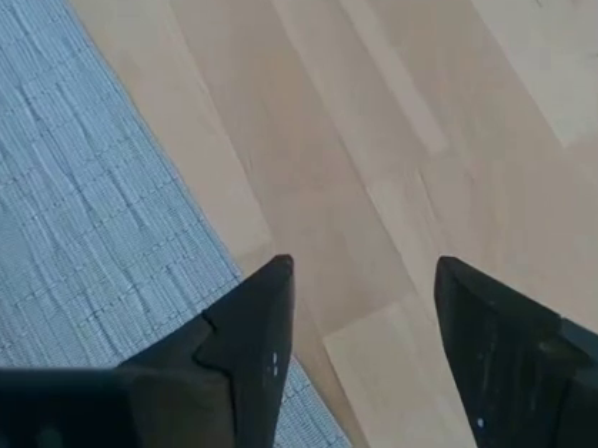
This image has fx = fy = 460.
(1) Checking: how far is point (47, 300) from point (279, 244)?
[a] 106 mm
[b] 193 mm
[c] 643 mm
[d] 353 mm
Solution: a
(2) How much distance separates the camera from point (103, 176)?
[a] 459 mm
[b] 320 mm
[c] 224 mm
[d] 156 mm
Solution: c
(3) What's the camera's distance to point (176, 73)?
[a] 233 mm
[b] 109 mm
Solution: a
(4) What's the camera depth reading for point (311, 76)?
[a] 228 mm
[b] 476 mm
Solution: a
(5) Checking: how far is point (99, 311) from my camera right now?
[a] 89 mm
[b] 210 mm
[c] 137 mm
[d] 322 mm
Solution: b
